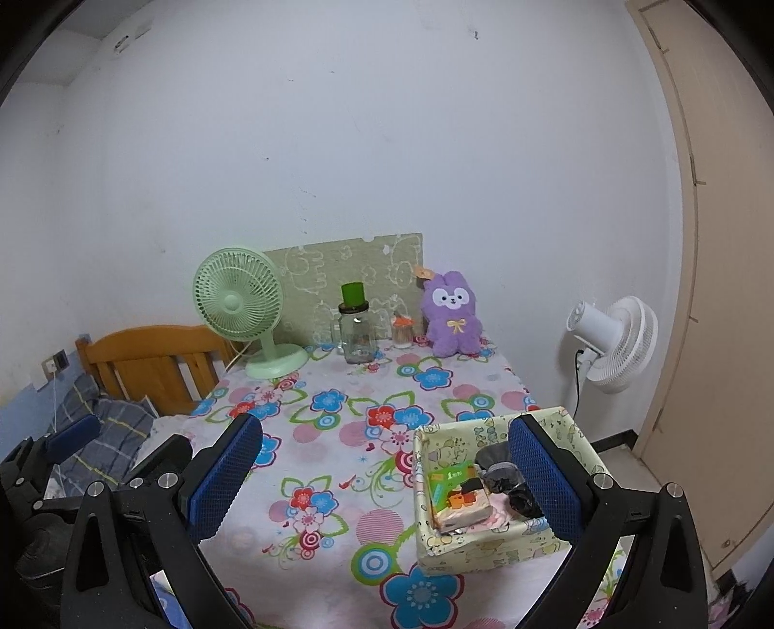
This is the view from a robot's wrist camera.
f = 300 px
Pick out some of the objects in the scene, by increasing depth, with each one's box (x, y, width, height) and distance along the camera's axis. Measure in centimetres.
green tissue pack: [428, 460, 64, 73]; 25.7 cm
green patterned board: [414, 407, 193, 167]; 33.9 cm
green desk fan: [193, 248, 115, 131]; 56.3 cm
white fan: [566, 296, 92, 101]; 62.1 cm
small glass jar: [339, 301, 38, 63]; 70.2 cm
purple plush toy: [421, 271, 62, 87]; 70.8 cm
green patterned board: [266, 234, 157, 112]; 78.9 cm
wooden headboard: [75, 326, 161, 89]; 84.6 cm

